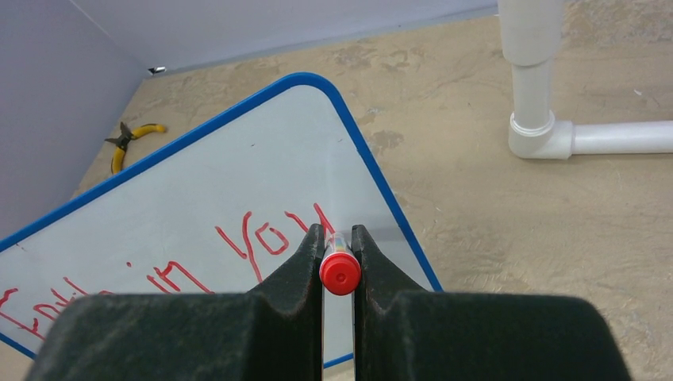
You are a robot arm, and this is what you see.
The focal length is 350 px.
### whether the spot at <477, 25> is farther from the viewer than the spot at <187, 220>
Yes

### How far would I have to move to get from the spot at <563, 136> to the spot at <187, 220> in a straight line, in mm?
289 millimeters

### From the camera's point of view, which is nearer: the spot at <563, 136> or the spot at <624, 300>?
The spot at <624, 300>

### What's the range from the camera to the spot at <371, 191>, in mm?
198 millimeters

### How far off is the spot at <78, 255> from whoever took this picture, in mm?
209 millimeters

